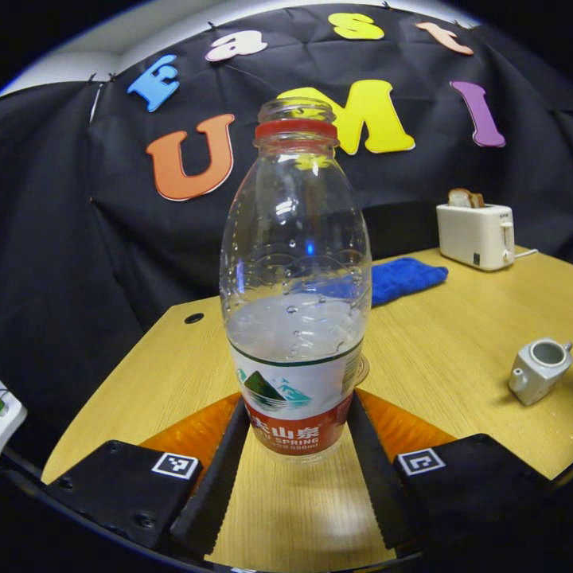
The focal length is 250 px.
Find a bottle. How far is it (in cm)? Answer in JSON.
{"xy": [296, 261], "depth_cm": 8.2}
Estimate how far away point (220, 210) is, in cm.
63.3
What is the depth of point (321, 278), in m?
0.08
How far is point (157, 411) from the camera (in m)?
0.28
